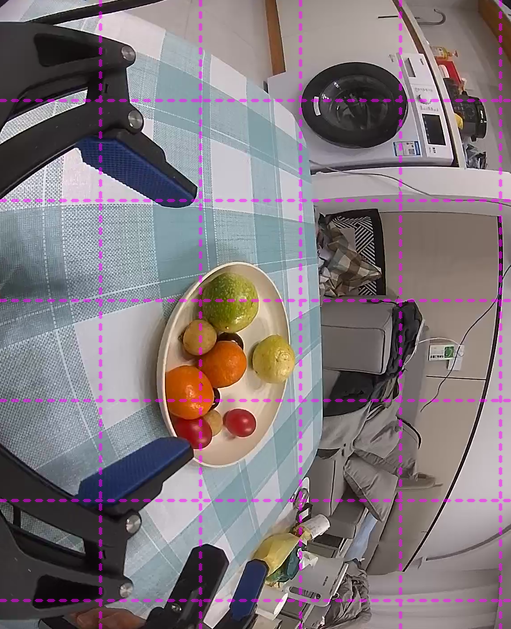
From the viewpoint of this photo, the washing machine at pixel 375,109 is 98 cm away.
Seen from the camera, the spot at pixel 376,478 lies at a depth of 125 cm.
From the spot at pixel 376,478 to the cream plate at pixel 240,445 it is 144 cm.
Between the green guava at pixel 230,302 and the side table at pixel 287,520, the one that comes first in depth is the green guava.
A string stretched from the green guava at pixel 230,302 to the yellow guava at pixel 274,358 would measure 10 cm.
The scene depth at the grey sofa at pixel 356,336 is 96 cm.
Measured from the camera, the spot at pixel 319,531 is 63 cm away.
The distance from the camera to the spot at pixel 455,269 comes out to 129 cm.
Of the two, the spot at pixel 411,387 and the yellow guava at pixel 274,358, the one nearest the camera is the yellow guava at pixel 274,358.
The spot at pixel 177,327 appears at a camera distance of 21 cm.
